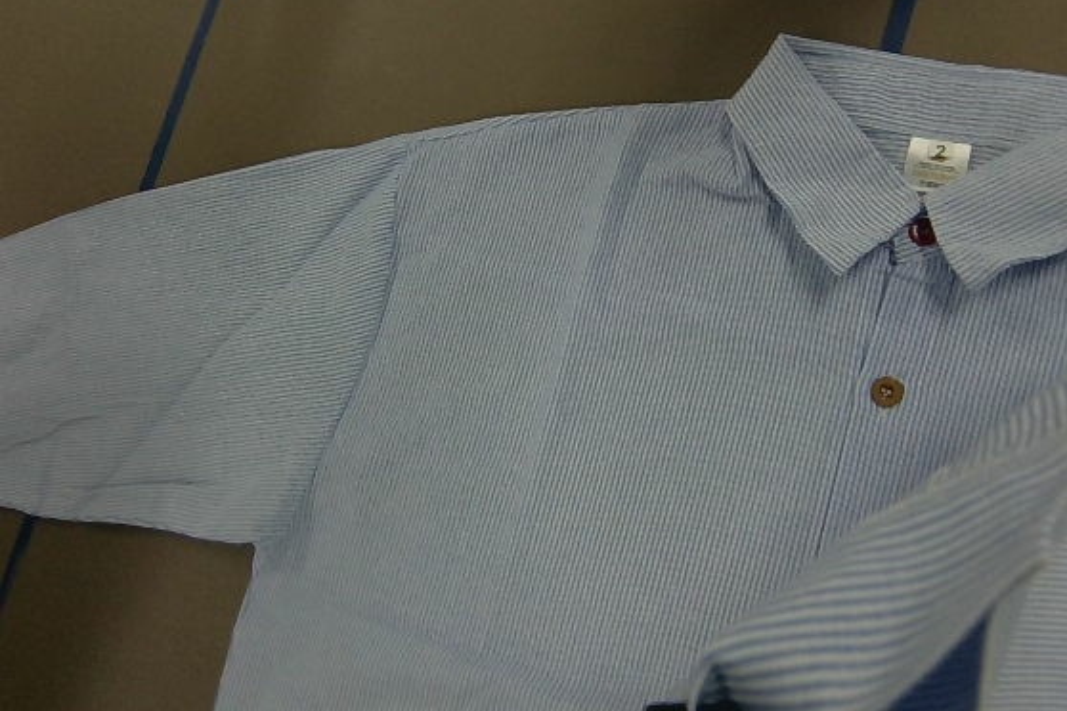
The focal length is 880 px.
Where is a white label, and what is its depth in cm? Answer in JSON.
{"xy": [937, 163], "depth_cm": 39.1}
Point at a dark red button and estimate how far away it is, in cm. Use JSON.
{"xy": [920, 230], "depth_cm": 38.7}
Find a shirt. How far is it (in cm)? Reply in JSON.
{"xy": [521, 383], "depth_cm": 43.1}
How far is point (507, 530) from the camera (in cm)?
41.5
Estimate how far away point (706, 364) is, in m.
0.404
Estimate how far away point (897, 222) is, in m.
0.382
